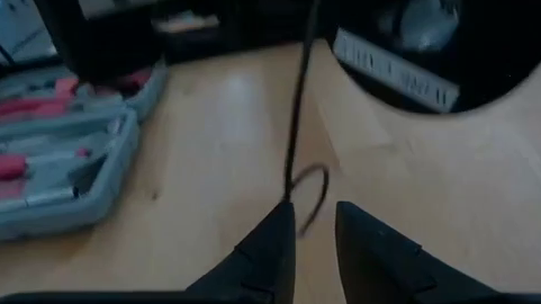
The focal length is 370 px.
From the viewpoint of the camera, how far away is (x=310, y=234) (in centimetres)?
21.4

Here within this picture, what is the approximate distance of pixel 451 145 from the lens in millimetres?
256

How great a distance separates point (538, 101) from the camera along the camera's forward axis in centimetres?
28.1

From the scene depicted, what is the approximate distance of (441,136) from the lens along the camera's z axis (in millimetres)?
266

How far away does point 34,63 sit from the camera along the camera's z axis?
1.538 ft

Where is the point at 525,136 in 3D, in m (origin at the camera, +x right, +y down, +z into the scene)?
(0.180, -0.011, 0.251)

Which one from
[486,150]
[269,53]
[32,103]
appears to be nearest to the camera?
[486,150]

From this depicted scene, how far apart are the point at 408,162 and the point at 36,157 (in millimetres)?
284

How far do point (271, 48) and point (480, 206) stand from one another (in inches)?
12.12

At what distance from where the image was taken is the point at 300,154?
27.5 centimetres

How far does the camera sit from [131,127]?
0.301 m

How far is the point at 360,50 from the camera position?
4.57 inches

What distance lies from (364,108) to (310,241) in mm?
147

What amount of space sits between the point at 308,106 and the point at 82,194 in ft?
0.631

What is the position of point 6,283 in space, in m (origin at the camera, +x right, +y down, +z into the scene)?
(-0.158, 0.079, 0.220)

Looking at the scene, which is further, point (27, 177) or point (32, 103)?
point (32, 103)

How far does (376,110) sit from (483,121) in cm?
8.1

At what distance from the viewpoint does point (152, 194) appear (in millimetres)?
266

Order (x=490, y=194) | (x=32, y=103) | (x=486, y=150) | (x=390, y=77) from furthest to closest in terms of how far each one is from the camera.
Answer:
(x=32, y=103)
(x=486, y=150)
(x=490, y=194)
(x=390, y=77)

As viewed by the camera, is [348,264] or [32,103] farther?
[32,103]

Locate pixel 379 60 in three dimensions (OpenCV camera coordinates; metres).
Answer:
(0.034, -0.028, 0.113)

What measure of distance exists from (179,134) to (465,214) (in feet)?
0.759

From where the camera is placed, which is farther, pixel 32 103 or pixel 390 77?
pixel 32 103
